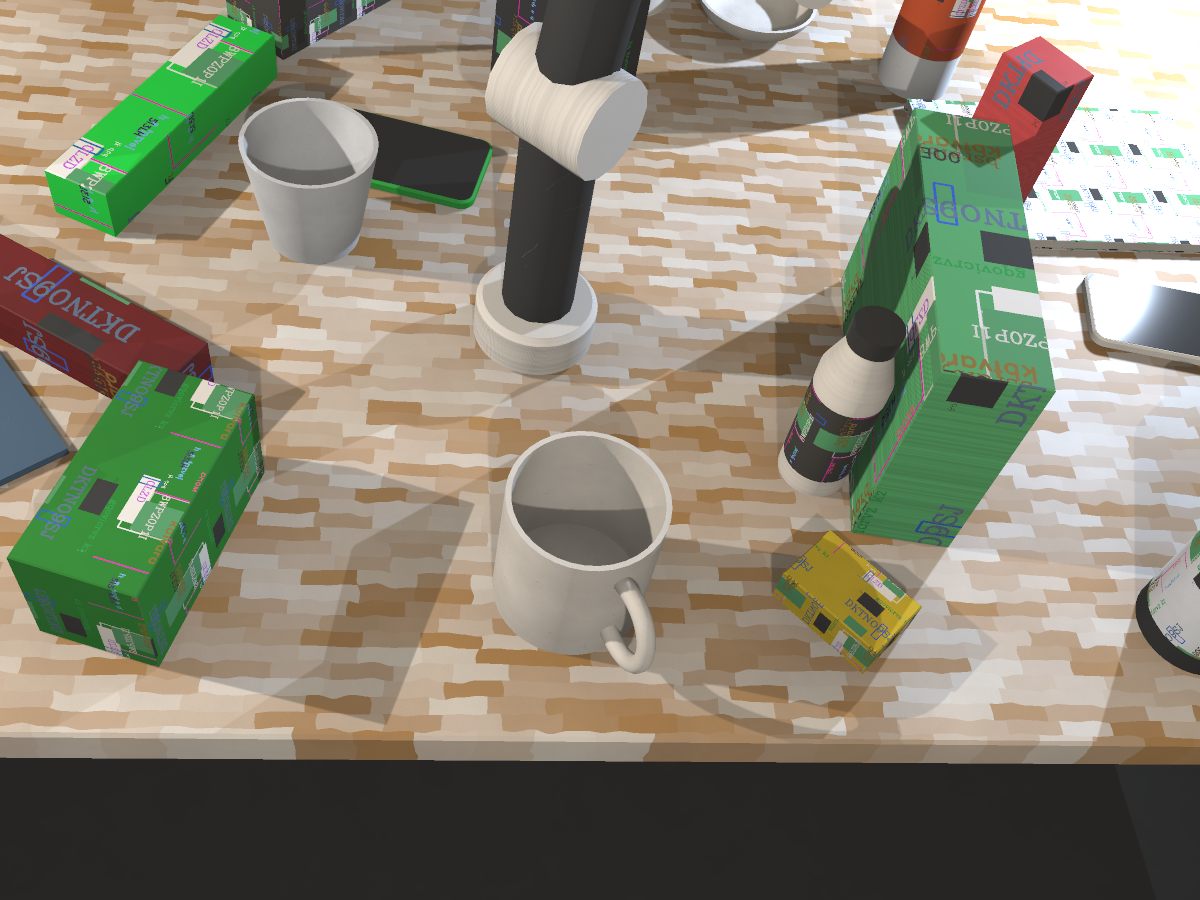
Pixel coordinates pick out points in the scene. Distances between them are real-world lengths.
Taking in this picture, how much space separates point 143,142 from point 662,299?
1.181 ft

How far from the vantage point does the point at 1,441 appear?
2.307 ft

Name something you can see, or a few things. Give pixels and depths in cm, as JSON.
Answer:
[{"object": "cup", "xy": [310, 158], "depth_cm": 83.2}]

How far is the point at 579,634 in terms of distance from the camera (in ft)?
2.170

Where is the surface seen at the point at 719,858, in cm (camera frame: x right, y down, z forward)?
(15.1, 51.7, 156.7)

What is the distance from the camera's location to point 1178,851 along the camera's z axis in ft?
5.454

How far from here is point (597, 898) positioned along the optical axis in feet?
4.974

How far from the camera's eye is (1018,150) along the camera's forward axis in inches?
31.18

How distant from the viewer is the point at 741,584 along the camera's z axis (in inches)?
28.47

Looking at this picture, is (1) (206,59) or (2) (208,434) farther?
(1) (206,59)

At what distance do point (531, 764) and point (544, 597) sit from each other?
102.5 centimetres

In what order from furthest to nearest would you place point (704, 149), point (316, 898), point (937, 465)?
point (316, 898)
point (704, 149)
point (937, 465)

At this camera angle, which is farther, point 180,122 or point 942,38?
point 942,38

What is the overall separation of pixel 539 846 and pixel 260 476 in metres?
0.965

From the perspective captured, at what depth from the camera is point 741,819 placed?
63.07 inches

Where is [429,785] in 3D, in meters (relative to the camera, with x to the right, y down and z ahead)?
(-0.216, 0.426, 1.570)

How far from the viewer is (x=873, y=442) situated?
2.422 feet

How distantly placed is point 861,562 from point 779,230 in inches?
11.86
